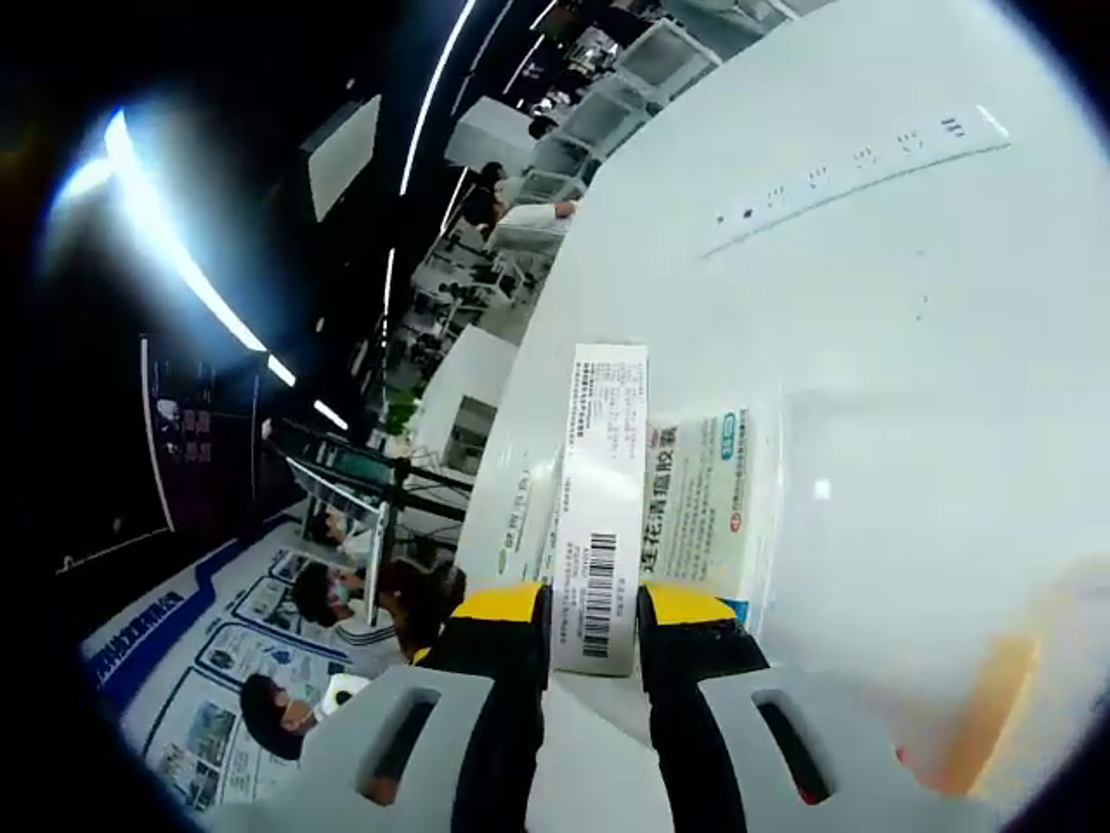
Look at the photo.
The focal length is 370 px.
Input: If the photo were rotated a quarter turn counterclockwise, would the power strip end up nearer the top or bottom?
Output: top
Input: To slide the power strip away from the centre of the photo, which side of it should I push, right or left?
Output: left
